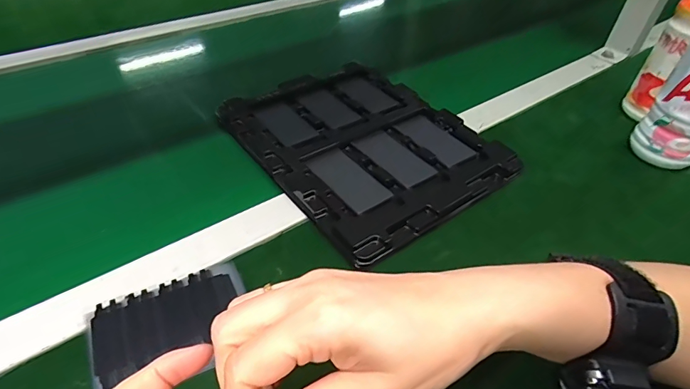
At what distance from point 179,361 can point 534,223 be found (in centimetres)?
33.0

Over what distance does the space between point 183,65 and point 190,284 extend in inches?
15.61

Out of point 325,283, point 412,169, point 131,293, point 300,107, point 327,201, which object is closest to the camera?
point 325,283

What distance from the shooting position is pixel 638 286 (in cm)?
21.4

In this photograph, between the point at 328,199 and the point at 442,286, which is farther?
the point at 328,199

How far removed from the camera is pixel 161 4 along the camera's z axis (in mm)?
838

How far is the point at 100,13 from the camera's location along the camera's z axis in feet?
2.63

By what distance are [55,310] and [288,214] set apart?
0.19 m

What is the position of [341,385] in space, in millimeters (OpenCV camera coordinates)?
(-1, 79, 171)

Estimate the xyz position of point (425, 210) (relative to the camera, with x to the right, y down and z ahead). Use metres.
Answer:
(0.072, 0.014, 0.371)

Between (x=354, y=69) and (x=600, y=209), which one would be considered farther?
(x=354, y=69)

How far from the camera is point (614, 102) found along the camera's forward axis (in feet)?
1.96

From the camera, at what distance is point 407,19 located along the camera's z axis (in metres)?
1.11

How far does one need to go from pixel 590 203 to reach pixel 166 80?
53.6 centimetres

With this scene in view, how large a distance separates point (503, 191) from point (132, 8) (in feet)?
2.61

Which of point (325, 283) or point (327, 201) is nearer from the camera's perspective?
point (325, 283)

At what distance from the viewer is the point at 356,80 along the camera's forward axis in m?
0.56

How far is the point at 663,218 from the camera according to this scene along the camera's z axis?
0.42 meters

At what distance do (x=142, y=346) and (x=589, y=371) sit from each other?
0.27 metres

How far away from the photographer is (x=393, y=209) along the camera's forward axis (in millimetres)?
370

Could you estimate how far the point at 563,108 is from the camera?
0.54 m

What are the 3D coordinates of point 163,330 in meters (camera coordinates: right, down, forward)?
(-0.124, 0.093, 0.284)

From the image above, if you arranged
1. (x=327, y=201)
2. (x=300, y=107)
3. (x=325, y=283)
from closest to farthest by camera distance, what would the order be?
(x=325, y=283) < (x=327, y=201) < (x=300, y=107)
